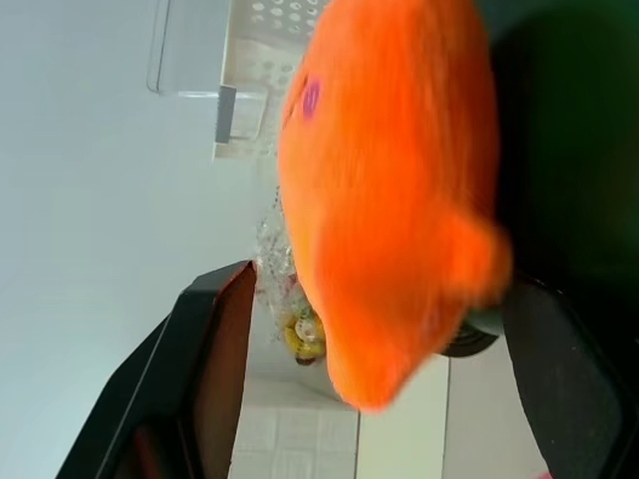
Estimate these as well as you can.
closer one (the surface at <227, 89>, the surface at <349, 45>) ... the surface at <349, 45>
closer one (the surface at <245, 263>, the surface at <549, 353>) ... the surface at <549, 353>
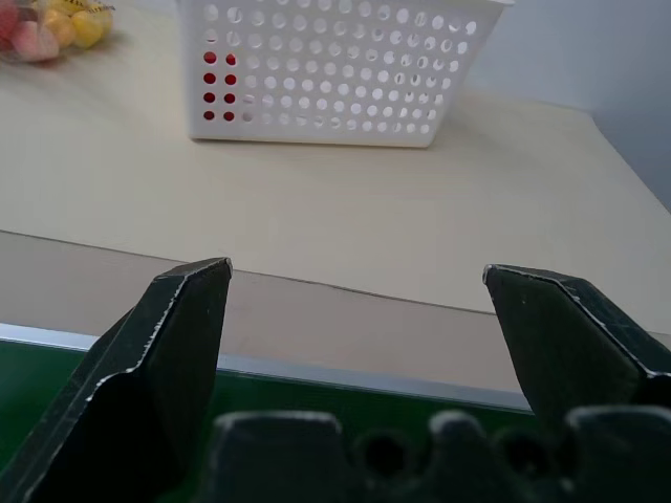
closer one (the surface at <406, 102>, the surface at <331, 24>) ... the surface at <331, 24>
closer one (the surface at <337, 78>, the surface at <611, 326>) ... the surface at <611, 326>
